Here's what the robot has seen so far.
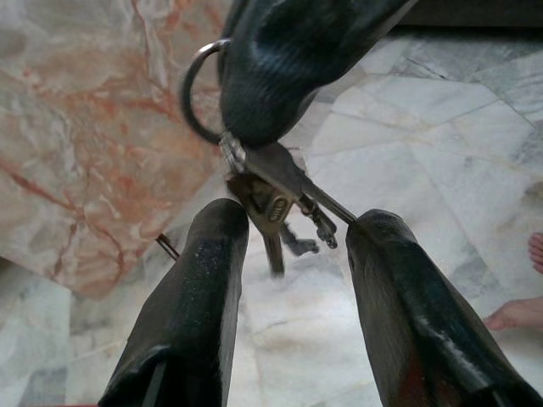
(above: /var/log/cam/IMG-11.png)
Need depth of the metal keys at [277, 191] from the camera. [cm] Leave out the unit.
9
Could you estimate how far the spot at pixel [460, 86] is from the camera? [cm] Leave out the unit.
108
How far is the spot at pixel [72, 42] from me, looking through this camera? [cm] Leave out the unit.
63
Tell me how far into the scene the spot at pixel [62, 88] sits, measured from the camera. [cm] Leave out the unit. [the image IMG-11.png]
64
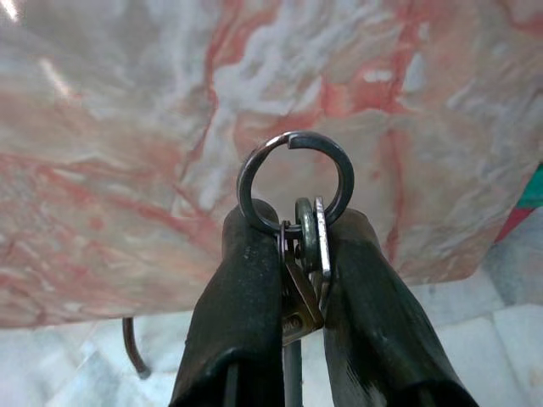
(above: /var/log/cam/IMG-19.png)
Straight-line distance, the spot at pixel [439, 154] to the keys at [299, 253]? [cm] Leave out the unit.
32
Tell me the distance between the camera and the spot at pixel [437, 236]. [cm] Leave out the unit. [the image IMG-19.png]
46
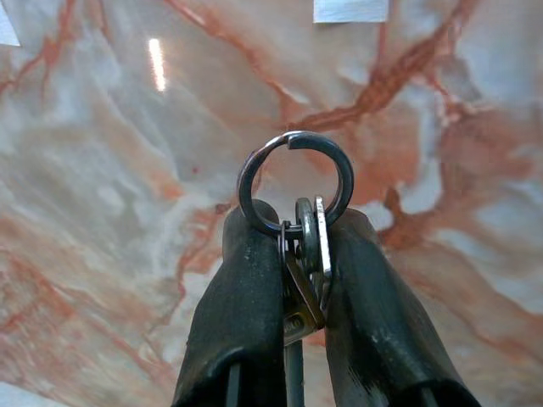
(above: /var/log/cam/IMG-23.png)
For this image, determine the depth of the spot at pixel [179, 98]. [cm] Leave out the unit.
21
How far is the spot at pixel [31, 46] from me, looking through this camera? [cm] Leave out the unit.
22
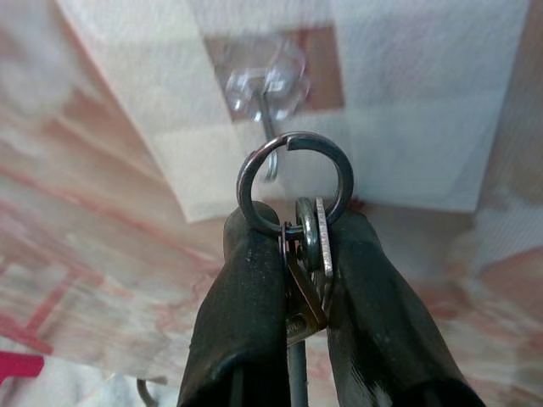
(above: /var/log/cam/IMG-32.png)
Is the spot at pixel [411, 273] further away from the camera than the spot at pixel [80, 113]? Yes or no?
Yes
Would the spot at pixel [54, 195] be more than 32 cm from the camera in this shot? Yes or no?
No
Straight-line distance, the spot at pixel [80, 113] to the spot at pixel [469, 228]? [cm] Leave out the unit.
12
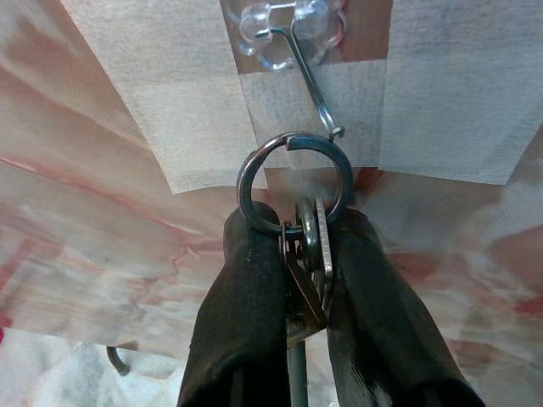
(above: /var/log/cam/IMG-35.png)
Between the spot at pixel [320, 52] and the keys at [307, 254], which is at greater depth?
keys at [307, 254]
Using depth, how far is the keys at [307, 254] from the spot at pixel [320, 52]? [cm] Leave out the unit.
5
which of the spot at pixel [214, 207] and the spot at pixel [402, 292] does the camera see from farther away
spot at pixel [214, 207]
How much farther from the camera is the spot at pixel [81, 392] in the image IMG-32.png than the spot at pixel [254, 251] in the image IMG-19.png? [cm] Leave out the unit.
88
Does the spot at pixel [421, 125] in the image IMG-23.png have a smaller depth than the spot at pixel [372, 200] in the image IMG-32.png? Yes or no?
No
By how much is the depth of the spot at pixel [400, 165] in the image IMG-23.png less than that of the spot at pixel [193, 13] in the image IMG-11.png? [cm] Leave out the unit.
59
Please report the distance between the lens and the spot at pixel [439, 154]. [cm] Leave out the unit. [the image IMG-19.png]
35
